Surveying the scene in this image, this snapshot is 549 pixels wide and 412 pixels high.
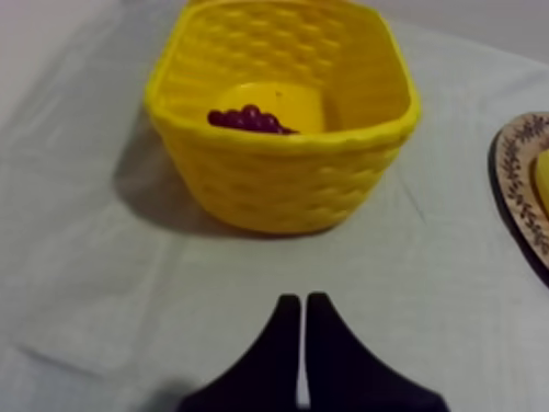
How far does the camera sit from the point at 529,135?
0.425 metres

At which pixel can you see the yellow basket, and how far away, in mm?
[282, 191], 276 mm

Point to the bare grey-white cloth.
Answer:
(57, 274)

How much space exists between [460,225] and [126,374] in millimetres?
294

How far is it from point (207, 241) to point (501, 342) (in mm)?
239

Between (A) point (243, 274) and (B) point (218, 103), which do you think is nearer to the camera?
(A) point (243, 274)

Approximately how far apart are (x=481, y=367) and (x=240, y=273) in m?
0.190

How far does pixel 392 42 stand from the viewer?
1.034 ft

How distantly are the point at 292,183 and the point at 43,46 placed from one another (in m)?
0.416

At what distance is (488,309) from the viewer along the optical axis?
0.959 ft

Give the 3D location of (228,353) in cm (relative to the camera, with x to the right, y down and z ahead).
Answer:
(-3.1, 9.7, 26.7)

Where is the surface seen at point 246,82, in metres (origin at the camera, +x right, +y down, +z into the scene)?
(-0.031, -0.134, 0.447)

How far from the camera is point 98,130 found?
1.328 ft

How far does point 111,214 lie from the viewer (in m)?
0.338

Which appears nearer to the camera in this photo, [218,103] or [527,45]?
[218,103]

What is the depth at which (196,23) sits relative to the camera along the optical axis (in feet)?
1.205

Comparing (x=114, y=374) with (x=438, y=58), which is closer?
(x=114, y=374)

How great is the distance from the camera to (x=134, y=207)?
34.4 cm

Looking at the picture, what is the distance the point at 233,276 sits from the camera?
306mm
